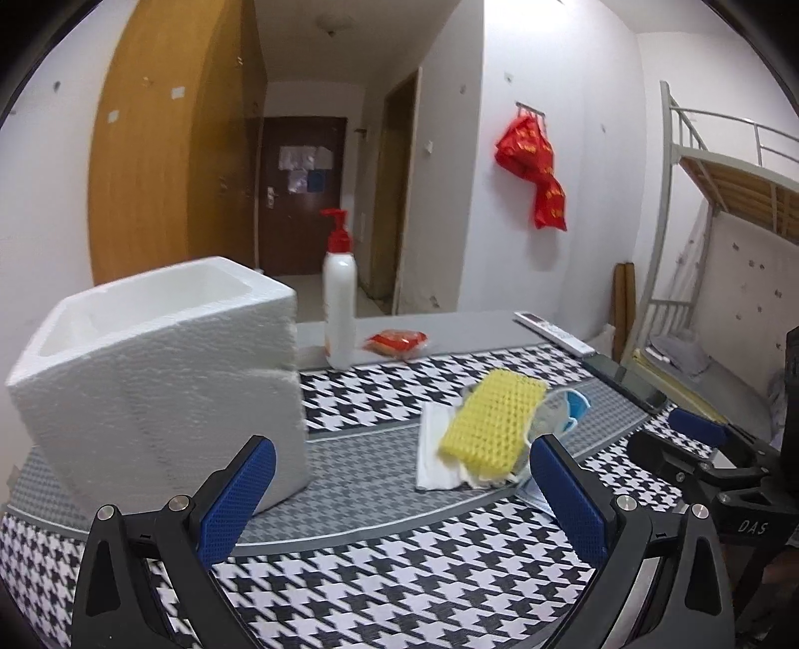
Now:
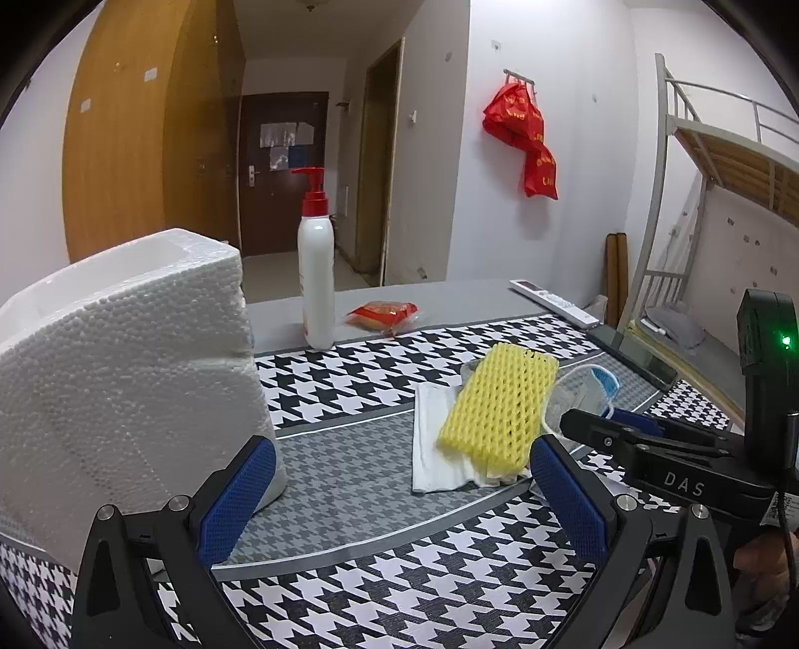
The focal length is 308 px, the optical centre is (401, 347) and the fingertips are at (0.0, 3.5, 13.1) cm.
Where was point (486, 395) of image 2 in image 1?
[481, 412]
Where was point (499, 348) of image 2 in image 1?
[495, 373]
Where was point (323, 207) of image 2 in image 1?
[347, 246]
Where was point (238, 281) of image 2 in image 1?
[293, 313]
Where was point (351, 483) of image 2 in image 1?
[365, 480]
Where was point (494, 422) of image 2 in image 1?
[486, 434]
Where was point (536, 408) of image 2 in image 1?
[522, 423]
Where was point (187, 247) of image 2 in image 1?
[246, 282]
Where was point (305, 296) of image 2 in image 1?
[329, 323]
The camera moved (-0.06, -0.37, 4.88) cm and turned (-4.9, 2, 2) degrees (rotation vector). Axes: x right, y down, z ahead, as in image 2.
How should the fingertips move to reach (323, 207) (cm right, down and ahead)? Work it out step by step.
Match in image 1: (347, 246)
Lens distortion: too large to triangulate
Estimated depth ≈ 28.6 cm
Right of the camera ≈ -8.1 cm
Down from the camera ≈ -14.4 cm
Offset = (right, down, depth) - fingertips = (-8.1, -14.4, 28.6) - (0.0, 3.5, 13.1) = (-8.1, -17.9, 15.5) cm
Would the fingertips close on that exact spot? no
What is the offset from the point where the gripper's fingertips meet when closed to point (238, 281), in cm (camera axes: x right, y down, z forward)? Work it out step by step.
Match in image 1: (293, 313)
Lens distortion: too large to triangulate
Estimated depth ≈ 11.4 cm
Right of the camera ≈ -6.8 cm
Down from the camera ≈ -2.8 cm
Offset = (right, down, depth) - fingertips = (-6.8, -2.8, 11.4) - (0.0, 3.5, 13.1) = (-6.8, -6.3, -1.7) cm
Would the fingertips close on that exact spot? no
